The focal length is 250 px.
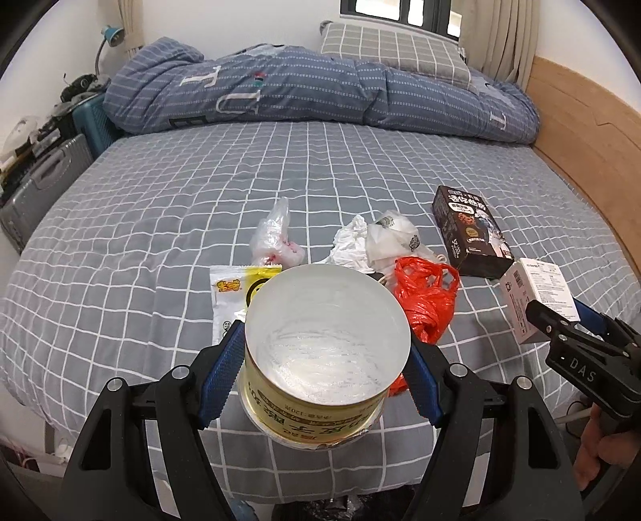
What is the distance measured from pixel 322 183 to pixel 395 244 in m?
0.212

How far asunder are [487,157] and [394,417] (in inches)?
34.23

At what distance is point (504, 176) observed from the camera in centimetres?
56.5

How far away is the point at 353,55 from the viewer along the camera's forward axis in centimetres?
65.6

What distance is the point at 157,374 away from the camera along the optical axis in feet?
0.606

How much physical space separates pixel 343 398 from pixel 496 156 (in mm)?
1006

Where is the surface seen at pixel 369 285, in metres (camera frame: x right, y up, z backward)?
(0.022, -0.009, -0.101)

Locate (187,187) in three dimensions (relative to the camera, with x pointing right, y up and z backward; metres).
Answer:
(-0.251, 0.147, -0.412)

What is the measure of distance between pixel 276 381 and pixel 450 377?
2.23 inches

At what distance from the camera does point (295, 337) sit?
3.16 inches

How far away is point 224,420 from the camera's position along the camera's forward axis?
0.557 feet

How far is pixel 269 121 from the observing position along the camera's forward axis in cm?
68.2

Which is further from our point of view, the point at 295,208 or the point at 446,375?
the point at 295,208

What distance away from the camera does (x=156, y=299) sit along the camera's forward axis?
241 mm

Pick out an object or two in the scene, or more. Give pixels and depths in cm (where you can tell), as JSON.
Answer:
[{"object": "red plastic bag", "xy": [425, 299], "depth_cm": 20.6}, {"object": "wooden headboard panel", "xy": [589, 132]}, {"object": "rolled blue duvet", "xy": [321, 92], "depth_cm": 59.9}, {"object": "yellow round tub", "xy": [321, 361], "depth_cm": 7.5}, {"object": "small clear bag", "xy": [275, 241]}, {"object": "checked pillow", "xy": [393, 52]}]

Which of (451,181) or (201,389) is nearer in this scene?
(201,389)

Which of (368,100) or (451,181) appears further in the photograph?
(368,100)

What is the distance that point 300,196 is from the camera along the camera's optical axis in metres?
0.391
